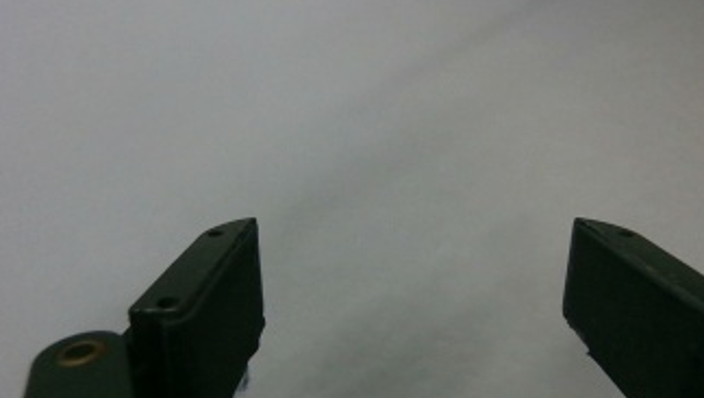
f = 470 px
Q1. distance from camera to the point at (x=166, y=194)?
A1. 16.6 cm

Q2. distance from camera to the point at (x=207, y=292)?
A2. 7.2 cm

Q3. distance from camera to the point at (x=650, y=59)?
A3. 17.3 cm

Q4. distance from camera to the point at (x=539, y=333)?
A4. 12.5 cm

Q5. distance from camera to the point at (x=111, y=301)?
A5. 14.7 cm

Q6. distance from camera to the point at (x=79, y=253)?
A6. 15.8 cm

